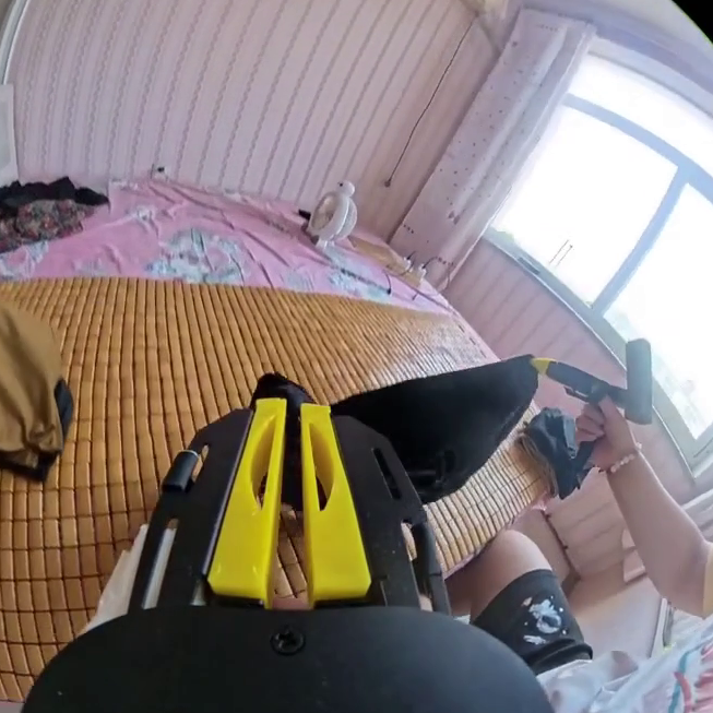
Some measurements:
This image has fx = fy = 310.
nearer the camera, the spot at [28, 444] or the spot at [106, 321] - the spot at [28, 444]
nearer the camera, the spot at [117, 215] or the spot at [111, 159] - the spot at [117, 215]
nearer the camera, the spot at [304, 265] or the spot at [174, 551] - the spot at [174, 551]
